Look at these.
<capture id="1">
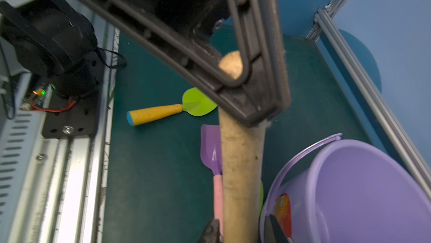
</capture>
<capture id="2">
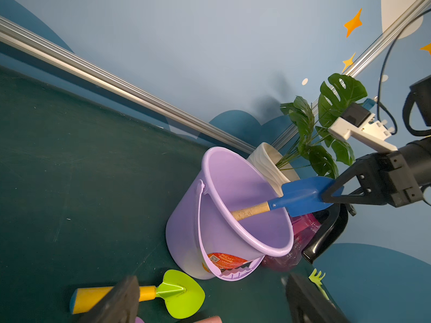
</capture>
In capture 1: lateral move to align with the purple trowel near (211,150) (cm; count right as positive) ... -5.0
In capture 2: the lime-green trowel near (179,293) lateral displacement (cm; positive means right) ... -5.3
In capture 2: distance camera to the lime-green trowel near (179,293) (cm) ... 28.7
